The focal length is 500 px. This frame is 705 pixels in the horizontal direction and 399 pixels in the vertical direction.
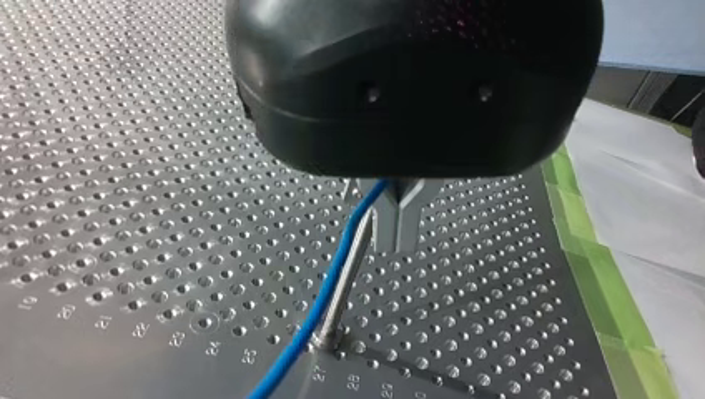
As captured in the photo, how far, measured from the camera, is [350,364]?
293mm

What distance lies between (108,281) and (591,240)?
1.323 feet

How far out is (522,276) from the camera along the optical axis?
0.401 m

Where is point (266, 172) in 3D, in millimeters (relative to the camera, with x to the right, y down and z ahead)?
(-76, -36, 419)

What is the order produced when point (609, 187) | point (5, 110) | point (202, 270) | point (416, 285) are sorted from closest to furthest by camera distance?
point (202, 270)
point (416, 285)
point (5, 110)
point (609, 187)

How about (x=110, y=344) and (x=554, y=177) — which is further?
(x=554, y=177)

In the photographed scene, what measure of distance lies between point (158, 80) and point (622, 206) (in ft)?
1.642

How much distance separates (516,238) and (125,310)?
0.312m

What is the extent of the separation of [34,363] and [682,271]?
0.517m

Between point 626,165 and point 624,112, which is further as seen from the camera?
point 624,112

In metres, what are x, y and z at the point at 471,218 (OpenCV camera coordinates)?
(0.101, 0.003, 0.452)

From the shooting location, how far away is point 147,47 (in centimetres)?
53.5

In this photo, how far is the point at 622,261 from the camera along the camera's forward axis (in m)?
0.459

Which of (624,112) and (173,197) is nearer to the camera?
(173,197)

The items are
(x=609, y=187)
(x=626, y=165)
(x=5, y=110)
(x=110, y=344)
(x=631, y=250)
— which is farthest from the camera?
(x=626, y=165)

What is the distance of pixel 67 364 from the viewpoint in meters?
0.249

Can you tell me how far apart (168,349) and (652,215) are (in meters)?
0.526

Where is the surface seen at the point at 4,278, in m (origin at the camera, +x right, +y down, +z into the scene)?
(-0.194, 0.035, 0.277)

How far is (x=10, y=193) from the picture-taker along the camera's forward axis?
0.325 m

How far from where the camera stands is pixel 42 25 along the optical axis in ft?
1.669

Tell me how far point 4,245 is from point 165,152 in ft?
0.456

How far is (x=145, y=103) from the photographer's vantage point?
0.450m

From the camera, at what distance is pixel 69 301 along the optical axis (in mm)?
277
